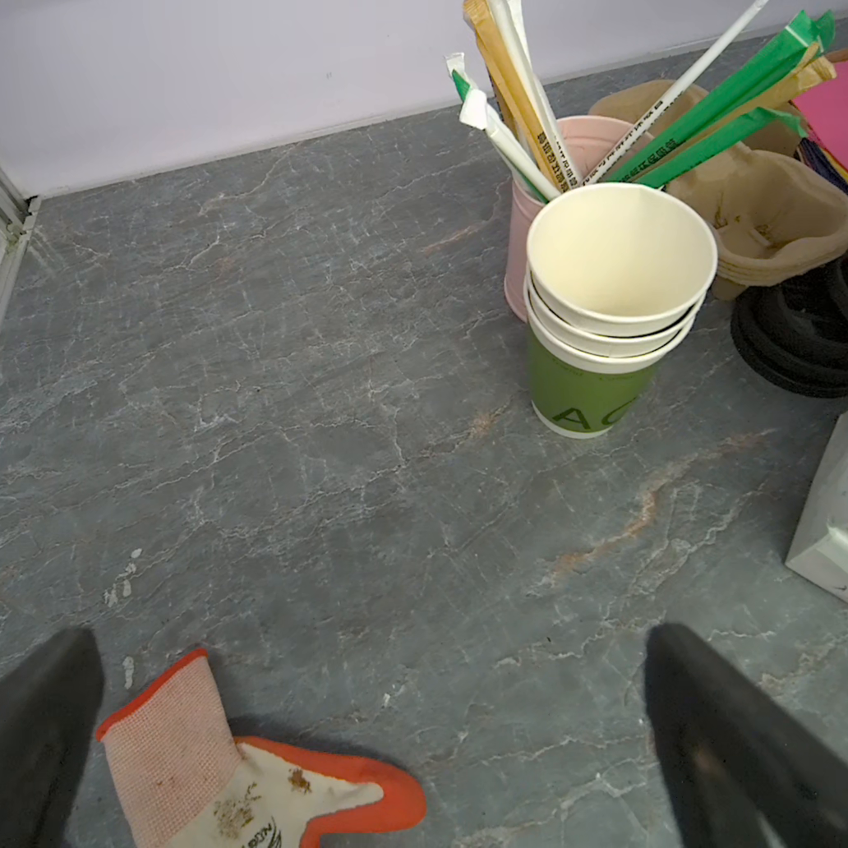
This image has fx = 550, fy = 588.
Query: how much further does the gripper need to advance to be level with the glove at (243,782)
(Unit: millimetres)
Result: 96
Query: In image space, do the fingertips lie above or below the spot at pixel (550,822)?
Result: above
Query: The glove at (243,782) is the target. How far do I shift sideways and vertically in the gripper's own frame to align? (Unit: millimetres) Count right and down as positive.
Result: (-58, 225)
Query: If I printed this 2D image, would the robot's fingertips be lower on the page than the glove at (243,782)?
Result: no
